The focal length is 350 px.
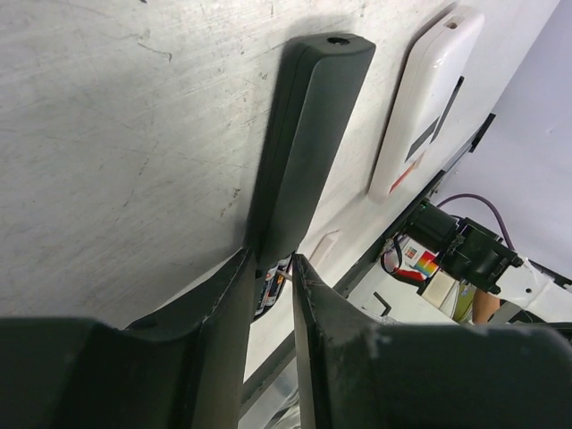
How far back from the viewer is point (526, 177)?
2.296ft

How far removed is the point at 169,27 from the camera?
2.75 inches

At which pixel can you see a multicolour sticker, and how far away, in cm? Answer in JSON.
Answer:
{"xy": [420, 263], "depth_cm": 85.8}

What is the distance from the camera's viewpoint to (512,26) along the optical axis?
1.110ft

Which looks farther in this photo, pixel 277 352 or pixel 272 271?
pixel 277 352

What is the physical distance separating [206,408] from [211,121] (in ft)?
0.227

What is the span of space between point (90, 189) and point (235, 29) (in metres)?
0.050

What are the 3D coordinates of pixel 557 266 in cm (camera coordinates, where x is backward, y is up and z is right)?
(-76.6, -10.6, 60.2)

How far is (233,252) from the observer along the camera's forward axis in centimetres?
15.2

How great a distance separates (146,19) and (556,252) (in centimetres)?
92.6

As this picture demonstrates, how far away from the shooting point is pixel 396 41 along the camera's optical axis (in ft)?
0.511

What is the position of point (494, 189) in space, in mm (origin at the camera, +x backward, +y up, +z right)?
(-760, 62, 459)

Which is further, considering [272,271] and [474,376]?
[272,271]

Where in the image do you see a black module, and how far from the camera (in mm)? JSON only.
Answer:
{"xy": [474, 255], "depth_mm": 482}

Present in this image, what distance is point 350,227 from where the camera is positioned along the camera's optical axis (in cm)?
29.8

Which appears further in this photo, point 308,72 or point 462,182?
point 462,182

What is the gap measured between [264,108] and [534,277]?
0.491 meters

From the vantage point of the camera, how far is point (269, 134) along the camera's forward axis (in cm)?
12.0

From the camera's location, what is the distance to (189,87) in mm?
83
